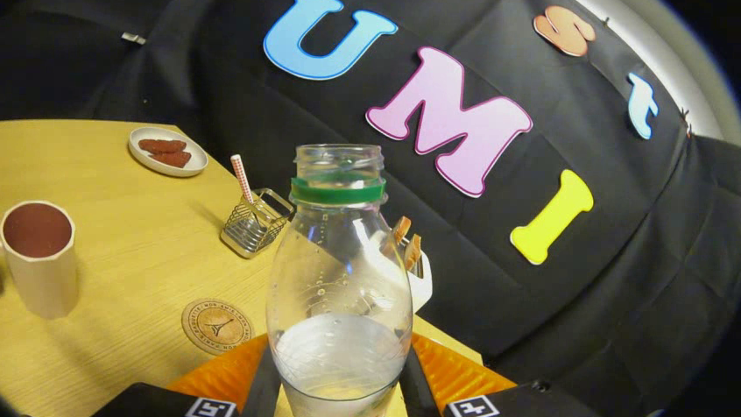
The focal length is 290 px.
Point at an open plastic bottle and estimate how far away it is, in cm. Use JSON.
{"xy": [338, 285], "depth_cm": 9.2}
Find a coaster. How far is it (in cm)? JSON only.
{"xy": [216, 324], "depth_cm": 30.6}
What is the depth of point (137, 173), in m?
0.489
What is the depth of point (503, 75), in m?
0.558
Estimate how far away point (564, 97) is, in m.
0.533
